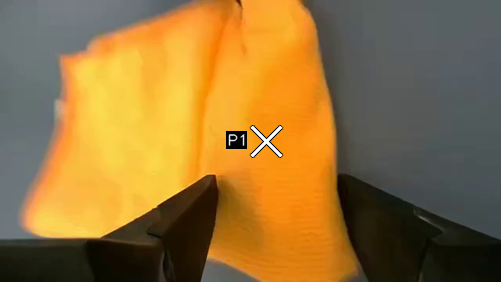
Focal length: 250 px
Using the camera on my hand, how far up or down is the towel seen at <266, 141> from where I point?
The vertical component of the towel seen at <266, 141>'s offset from the gripper axis, in the wrist image, is 0.7 inches up.

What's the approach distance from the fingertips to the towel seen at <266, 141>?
Projected onto the approach axis, the distance from the fingertips to the towel seen at <266, 141> comes to 0.4 inches.

